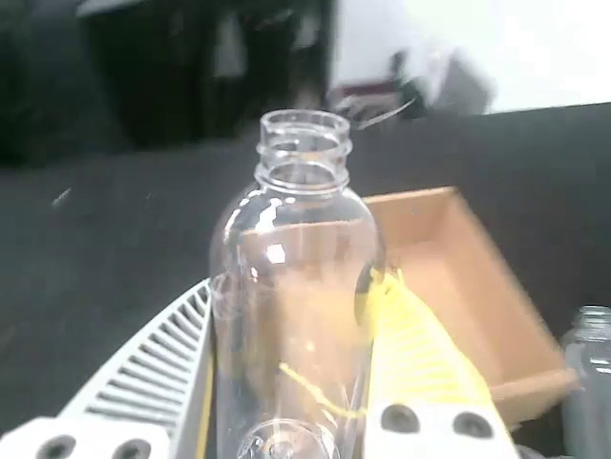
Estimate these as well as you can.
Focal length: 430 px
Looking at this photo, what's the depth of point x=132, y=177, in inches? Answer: 19.2
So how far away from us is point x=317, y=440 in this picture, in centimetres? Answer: 10.1
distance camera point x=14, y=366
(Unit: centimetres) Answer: 31.1
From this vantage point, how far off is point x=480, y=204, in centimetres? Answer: 43.1
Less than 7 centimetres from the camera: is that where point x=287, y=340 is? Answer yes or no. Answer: no
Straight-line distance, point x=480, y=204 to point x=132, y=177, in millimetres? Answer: 371
